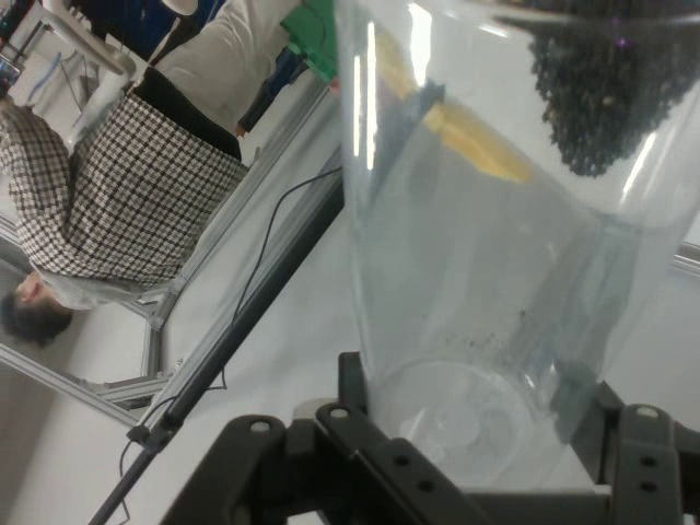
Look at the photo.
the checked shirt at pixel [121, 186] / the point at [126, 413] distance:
0.72m.
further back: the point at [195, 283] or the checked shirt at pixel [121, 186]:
The point at [195, 283].
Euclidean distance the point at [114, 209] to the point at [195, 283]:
0.94m.
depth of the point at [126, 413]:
1.71m.
